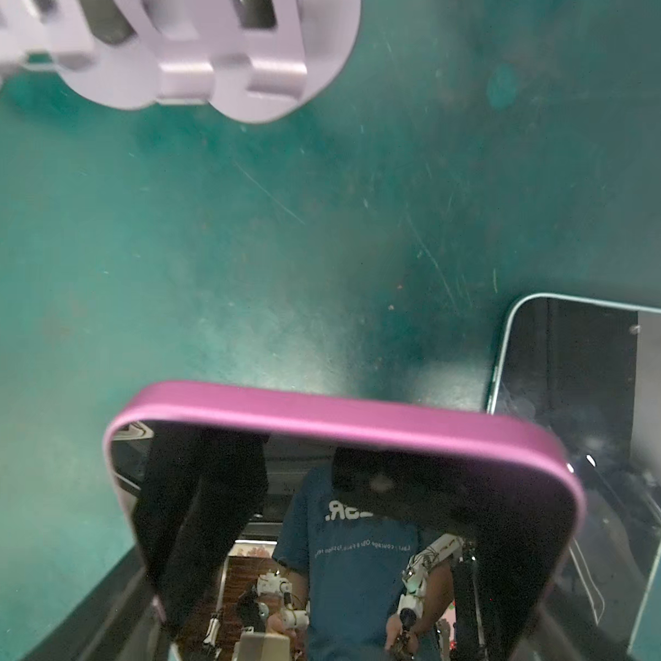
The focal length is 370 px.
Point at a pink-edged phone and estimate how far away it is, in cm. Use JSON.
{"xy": [199, 503], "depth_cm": 6.5}
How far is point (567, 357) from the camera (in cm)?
14.9
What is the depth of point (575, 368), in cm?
14.9
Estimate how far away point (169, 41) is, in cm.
12.9
